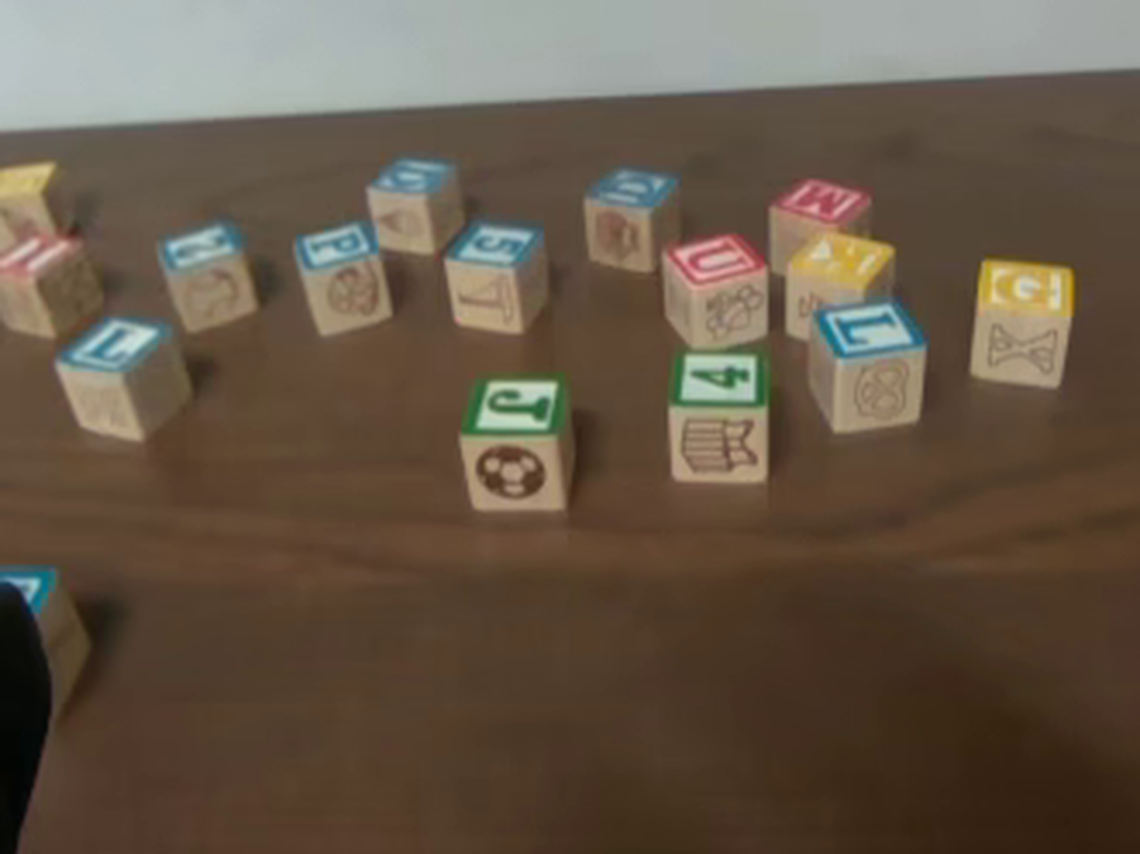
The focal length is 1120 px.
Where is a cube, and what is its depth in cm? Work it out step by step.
Position in the image: (518, 432)
Opposite edges: (518, 380), (518, 511)
Size in the image = 511 - 380 = 131 px
Actual size ≈ 4.0 cm
Depth = focal length * actual size / size in the image = 1120 * 4.0 / 131 = 34.2 cm
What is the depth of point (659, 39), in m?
0.61
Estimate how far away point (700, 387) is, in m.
0.35
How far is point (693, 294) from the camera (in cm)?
39.9
